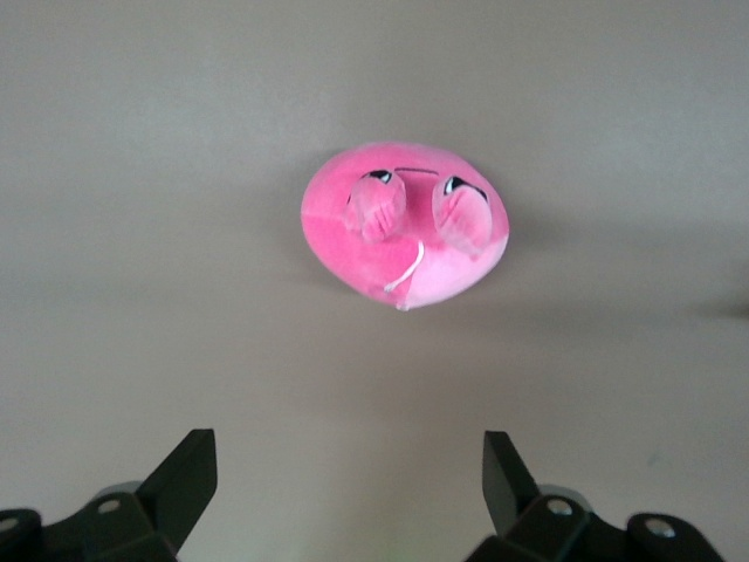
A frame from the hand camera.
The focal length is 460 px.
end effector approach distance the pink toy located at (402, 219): 17.7 centimeters
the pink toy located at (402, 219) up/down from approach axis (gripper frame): 9.6 centimeters up
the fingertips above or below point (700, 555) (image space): above
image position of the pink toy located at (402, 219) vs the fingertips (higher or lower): higher
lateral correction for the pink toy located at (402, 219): right
